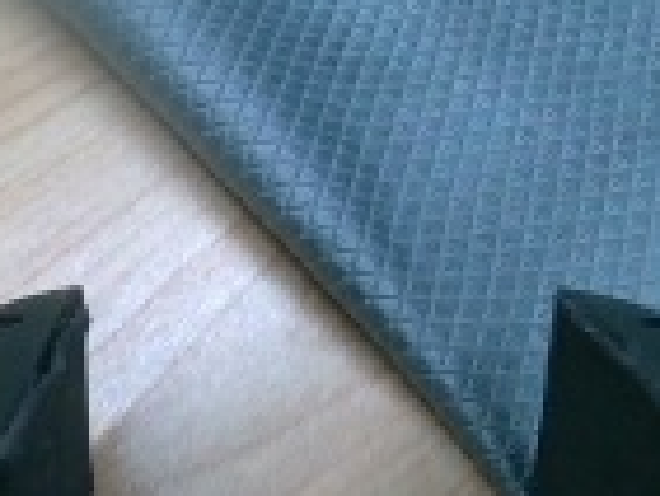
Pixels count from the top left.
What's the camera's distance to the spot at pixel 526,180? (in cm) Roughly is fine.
Estimated at 12 cm.

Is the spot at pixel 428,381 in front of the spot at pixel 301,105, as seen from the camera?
Yes.

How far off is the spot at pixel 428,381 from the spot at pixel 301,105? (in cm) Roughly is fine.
Roughly 4 cm.

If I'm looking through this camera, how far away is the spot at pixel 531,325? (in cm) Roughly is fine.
Looks like 11 cm.

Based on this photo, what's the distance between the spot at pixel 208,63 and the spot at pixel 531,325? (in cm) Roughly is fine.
My estimate is 6 cm.

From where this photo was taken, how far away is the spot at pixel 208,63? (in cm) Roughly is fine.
Approximately 13 cm.

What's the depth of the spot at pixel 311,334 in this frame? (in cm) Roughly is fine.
12 cm.

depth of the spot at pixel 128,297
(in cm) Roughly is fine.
It's 12 cm away.

